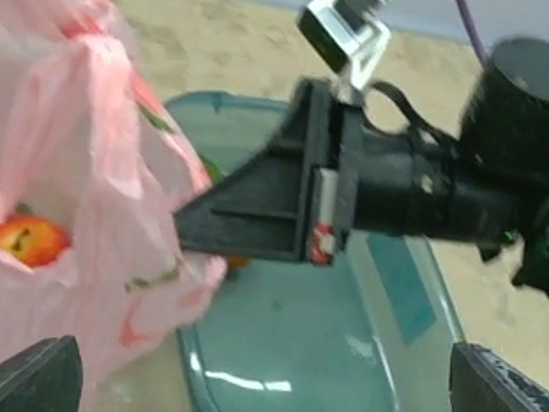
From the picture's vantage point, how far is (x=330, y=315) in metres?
0.710

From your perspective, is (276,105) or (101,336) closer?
(101,336)

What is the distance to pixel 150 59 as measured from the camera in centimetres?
84.2

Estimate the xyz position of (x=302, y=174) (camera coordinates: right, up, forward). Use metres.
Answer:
(0.015, 0.017, 0.403)

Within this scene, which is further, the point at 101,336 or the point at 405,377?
the point at 405,377

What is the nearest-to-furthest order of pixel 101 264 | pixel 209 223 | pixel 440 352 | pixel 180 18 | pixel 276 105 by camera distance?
pixel 101 264 < pixel 209 223 < pixel 440 352 < pixel 276 105 < pixel 180 18

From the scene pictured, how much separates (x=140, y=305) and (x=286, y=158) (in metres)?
0.121

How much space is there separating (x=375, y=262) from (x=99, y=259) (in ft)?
1.503

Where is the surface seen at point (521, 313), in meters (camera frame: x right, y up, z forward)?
(0.268, -0.117, 0.809)

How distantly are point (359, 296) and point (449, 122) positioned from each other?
0.340 metres

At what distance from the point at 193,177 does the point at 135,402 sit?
0.824 ft

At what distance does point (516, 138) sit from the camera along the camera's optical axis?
38.6 cm

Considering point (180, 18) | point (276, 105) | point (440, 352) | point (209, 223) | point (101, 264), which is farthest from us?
point (180, 18)

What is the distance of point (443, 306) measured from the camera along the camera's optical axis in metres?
0.655

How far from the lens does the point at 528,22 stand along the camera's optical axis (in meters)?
1.152

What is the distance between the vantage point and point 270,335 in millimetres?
673

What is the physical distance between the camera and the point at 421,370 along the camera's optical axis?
663mm

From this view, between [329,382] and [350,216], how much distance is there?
0.311 meters

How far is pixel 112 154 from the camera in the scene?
30.7cm

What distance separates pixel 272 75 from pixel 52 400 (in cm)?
79.6

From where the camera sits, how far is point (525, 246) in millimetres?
426

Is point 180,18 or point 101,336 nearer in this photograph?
point 101,336

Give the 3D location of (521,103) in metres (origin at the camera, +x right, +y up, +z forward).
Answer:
(0.123, 0.051, 0.373)
